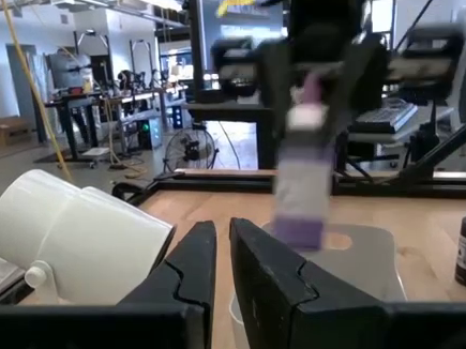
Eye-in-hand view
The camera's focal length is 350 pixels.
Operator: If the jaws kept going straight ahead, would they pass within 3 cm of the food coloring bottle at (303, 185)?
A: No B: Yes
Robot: A
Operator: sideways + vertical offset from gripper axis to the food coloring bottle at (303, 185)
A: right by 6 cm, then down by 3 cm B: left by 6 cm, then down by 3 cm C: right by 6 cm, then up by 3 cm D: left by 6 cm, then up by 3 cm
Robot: A
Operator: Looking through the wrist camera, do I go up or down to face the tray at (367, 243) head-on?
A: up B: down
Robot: B
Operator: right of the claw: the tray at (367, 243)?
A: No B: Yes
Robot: B
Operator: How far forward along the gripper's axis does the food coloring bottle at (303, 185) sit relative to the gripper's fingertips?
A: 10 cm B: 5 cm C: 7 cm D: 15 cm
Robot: A
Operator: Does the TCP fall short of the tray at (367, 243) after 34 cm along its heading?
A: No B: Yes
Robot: A
